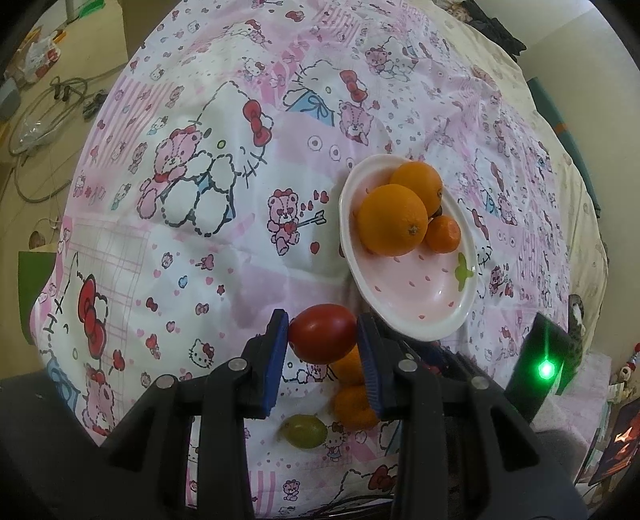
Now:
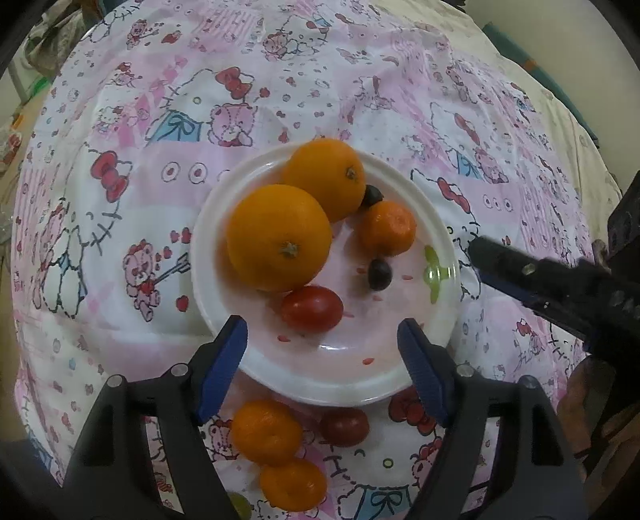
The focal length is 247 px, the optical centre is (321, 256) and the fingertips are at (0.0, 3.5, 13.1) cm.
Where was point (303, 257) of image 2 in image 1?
[416, 237]
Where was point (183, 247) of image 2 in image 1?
[320, 205]
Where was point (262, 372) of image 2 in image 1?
[375, 305]
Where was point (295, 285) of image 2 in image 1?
[397, 255]
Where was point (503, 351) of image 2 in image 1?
[492, 342]
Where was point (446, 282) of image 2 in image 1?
[469, 279]
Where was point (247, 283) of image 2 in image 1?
[368, 245]
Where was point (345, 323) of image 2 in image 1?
[409, 288]
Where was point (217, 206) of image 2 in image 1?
[352, 184]
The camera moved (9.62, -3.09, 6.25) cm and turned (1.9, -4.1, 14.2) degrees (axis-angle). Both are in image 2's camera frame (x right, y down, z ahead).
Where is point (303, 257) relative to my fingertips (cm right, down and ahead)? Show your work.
Same point in image 1: (416, 237)
Lens distortion: small
Without the rotation = (416, 237) rotated by (-1.9, 4.1, -14.2) degrees = (429, 219)
Shift in x = 429 - 303 = 126 px
Pixels from centre = 429 - 321 = 108 px
Depth = (focal length * move right - pixels from centre * move ahead) / shift = (247 * 9.62 - 108 * 6.25) / 126 = (2376.14 - 675) / 126 = 1701.14 / 126 = 13.5 cm
Right of the camera = (x - centre x) * depth / focal length = (303 - 321) * 13.5 / 247 = -1.0 cm
Down from the camera = (y - centre y) * depth / focal length = (257 - 256) * 13.5 / 247 = 0.1 cm
Offset = (right, down, depth) - fingertips = (-1.0, 0.1, 13.5) - (0.0, 3.5, 13.1) = (-1.0, -3.4, 0.4) cm
Is that point where the fingertips would close? no
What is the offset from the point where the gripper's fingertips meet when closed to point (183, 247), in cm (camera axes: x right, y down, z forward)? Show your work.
Same point in image 1: (320, 205)
Lens distortion: too large to triangulate
Estimated depth: about 14.4 cm
Right of the camera: about -9.1 cm
Down from the camera: about -0.6 cm
Offset = (right, down, depth) - fingertips = (-9.1, -0.6, 14.4) - (0.0, 3.5, 13.1) = (-9.1, -4.1, 1.3) cm
Is that point where the fingertips would close? no
